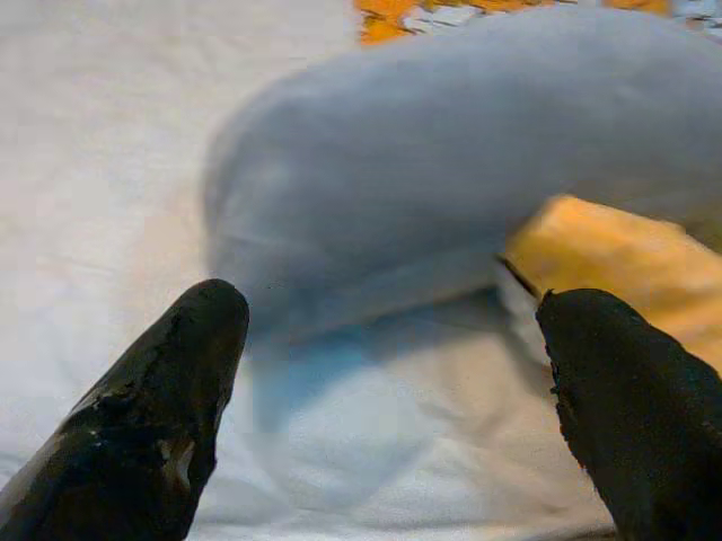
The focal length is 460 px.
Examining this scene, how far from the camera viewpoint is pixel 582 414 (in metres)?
0.09

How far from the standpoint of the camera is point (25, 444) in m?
0.29

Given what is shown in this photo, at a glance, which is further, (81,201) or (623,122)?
(81,201)

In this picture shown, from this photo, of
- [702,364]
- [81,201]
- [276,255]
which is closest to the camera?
[702,364]

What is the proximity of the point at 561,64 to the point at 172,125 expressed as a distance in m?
0.44

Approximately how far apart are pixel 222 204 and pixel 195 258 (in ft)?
0.47

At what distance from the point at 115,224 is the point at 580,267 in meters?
0.37

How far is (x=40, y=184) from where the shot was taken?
446 mm

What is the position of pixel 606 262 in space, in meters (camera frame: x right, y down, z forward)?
(0.128, -0.003, 0.237)

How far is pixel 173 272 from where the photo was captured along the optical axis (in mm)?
366

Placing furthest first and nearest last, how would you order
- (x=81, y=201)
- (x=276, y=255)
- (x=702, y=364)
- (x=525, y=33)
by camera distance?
1. (x=81, y=201)
2. (x=525, y=33)
3. (x=276, y=255)
4. (x=702, y=364)

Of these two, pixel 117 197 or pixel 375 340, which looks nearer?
pixel 375 340

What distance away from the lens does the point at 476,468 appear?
29.6 cm

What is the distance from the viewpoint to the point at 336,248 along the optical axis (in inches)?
9.25

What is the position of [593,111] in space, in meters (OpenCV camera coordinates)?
(0.132, -0.088, 0.257)

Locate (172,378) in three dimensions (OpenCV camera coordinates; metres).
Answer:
(-0.028, 0.017, 0.068)

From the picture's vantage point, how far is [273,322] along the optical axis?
0.758 feet

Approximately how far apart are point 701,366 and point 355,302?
196 millimetres

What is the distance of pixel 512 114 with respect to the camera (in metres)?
0.25

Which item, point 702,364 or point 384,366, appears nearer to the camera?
point 702,364

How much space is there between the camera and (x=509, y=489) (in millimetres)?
295

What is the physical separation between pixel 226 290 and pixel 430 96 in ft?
0.64

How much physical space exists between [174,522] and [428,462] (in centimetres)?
25.3
